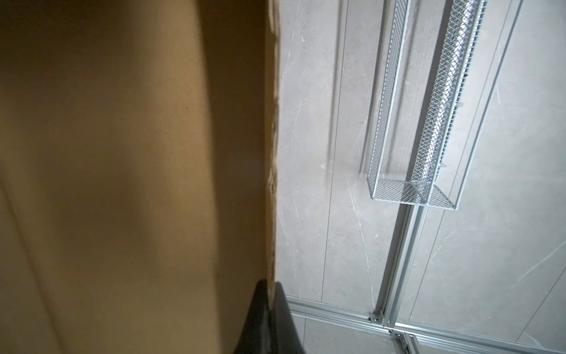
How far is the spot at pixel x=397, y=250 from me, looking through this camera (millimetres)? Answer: It's 502 millimetres away.
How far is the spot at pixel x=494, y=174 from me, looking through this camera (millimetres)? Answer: It's 411 millimetres away.
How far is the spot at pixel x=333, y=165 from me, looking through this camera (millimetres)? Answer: It's 475 millimetres away.
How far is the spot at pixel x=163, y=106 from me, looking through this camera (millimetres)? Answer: It's 99 millimetres away.
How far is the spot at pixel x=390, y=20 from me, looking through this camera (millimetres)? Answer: It's 361 millimetres away.
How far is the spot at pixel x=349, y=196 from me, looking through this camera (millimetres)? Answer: It's 492 millimetres away.
